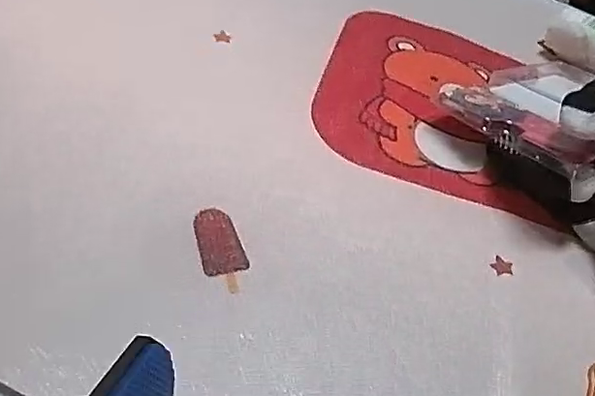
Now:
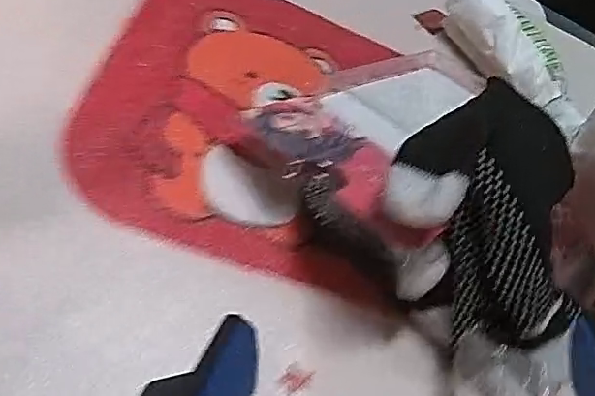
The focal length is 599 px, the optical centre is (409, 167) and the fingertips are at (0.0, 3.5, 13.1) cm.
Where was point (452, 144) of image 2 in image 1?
out of view
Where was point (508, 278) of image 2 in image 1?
out of view
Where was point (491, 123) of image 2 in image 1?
out of view
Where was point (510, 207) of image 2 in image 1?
out of view
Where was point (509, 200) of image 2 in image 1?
out of view
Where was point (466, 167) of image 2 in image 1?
out of view
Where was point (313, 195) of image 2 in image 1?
[504, 139]
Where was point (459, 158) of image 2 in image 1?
out of view
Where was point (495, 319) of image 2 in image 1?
out of view
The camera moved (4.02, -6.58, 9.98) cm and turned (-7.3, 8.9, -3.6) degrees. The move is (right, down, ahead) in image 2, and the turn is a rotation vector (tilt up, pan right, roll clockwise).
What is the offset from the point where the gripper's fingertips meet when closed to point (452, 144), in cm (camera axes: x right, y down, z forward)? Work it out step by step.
Match in image 1: out of view, so can't triangulate
Depth by eye ≈ 21.8 cm
Right of the camera = (x − centre x) × depth ÷ focal length = (452 − 409) × 21.8 ÷ 599 = 1.6 cm
Down from the camera = (y − centre y) × depth ÷ focal length = (144 − 167) × 21.8 ÷ 599 = -0.8 cm
From the fingertips = (right, down, depth) − fingertips = (1.6, -0.8, 21.8) − (0.0, 3.5, 13.1) = (1.6, -4.3, 8.7) cm
Would the fingertips close on that exact spot? no
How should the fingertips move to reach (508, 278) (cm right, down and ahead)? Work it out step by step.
Match in image 1: out of view, so can't triangulate
Depth by eye ≈ 22.2 cm
Right of the camera = (x − centre x) × depth ÷ focal length = (508 − 409) × 22.2 ÷ 599 = 3.7 cm
Down from the camera = (y − centre y) × depth ÷ focal length = (278 − 167) × 22.2 ÷ 599 = 4.1 cm
From the fingertips = (right, down, depth) − fingertips = (3.7, 4.1, 22.2) − (0.0, 3.5, 13.1) = (3.7, 0.6, 9.1) cm
Would the fingertips close on that exact spot? no
